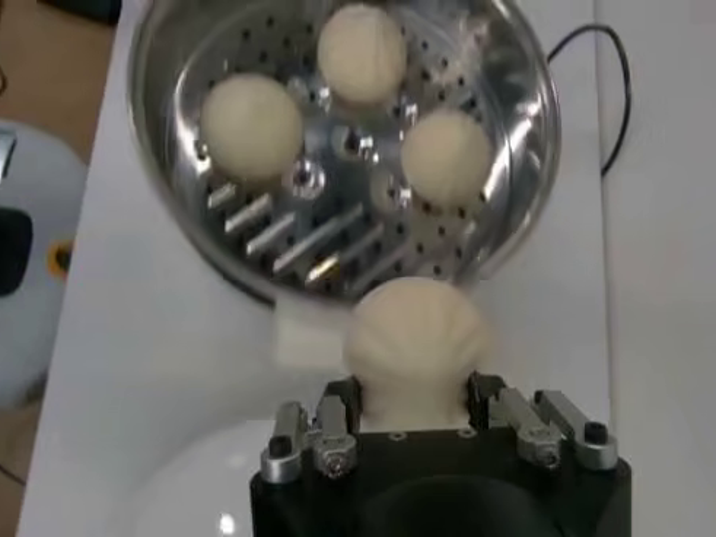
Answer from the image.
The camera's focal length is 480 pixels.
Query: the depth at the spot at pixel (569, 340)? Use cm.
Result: It's about 54.1 centimetres away.
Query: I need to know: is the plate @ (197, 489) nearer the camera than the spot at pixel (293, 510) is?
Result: No.
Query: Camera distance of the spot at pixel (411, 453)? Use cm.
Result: Around 15.1 centimetres.
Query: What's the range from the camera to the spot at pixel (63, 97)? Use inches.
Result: Estimated at 51.2 inches.
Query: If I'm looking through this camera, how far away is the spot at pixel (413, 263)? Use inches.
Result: That's 15.0 inches.
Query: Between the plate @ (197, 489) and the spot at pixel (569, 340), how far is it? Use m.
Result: Straight line: 0.419 metres.
